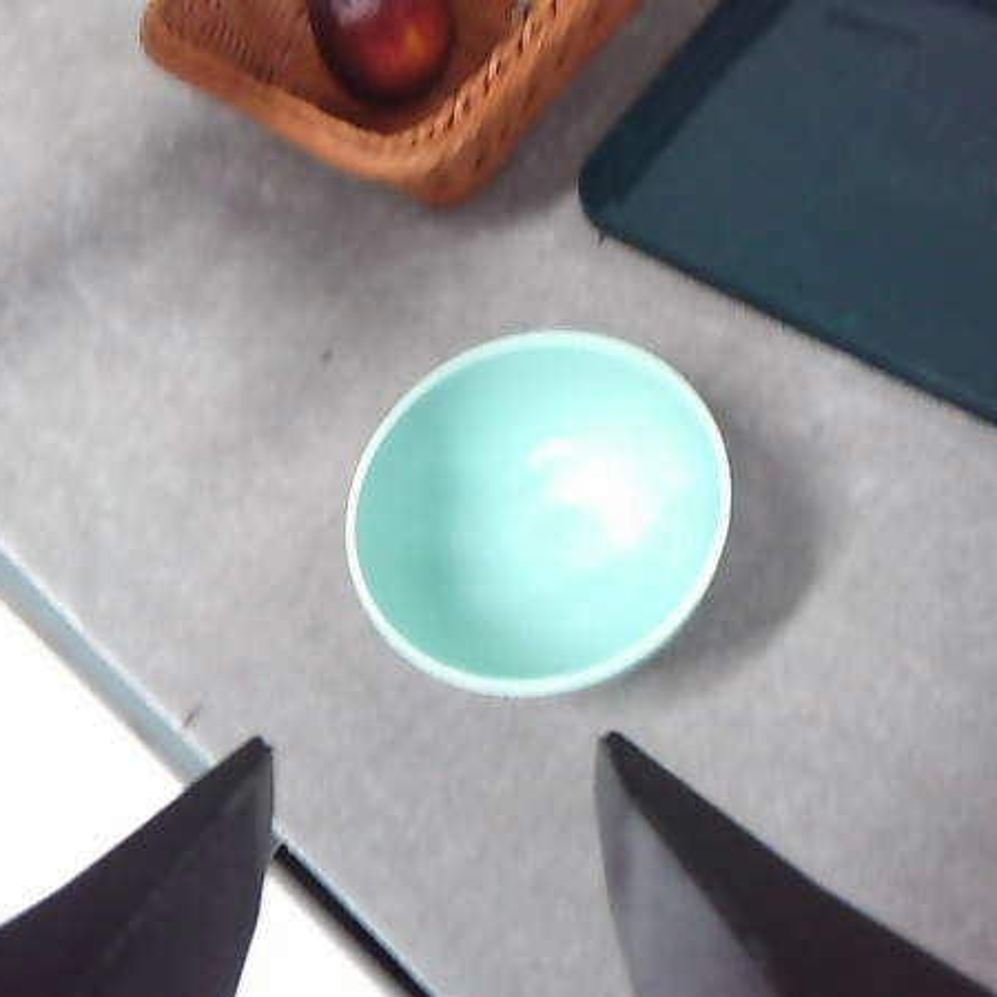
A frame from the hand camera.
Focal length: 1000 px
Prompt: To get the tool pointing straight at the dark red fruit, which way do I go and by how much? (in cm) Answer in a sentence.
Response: To point right at the dark red fruit, I need to shift 1.8 centimetres left and 11.1 centimetres up.

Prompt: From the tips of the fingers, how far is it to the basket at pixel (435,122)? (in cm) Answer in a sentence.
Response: The distance separating the basket from the fingertips is 30.4 centimetres.

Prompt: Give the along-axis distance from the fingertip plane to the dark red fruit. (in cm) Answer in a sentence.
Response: Looking down the gripper's axis, the fingertips are behind the dark red fruit by 36.1 centimetres.

